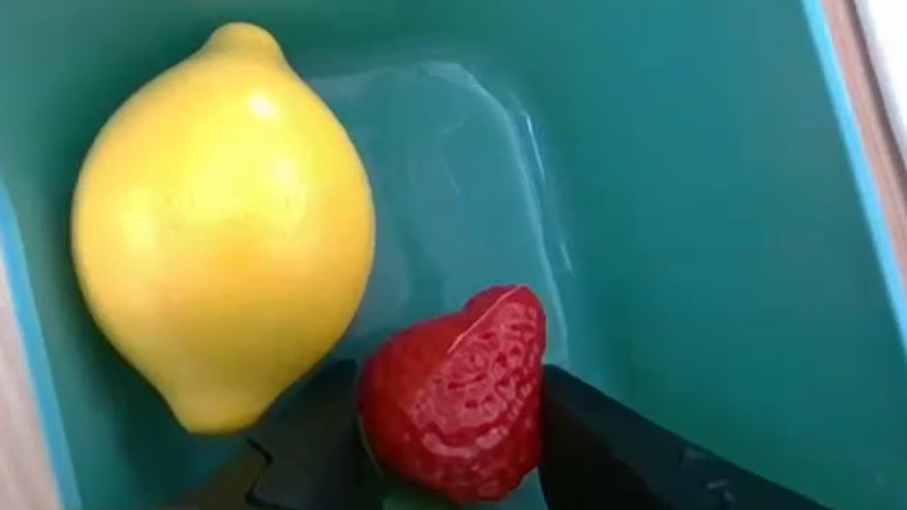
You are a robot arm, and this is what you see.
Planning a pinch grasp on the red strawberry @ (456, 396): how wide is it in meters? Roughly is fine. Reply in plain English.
I'd estimate 0.03 m.
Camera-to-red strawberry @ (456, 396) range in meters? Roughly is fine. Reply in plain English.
I'd say 0.09 m.
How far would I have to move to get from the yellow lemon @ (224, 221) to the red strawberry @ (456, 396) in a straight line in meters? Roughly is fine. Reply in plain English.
Looks like 0.04 m.
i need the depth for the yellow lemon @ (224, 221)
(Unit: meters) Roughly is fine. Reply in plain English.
0.08 m, roughly.
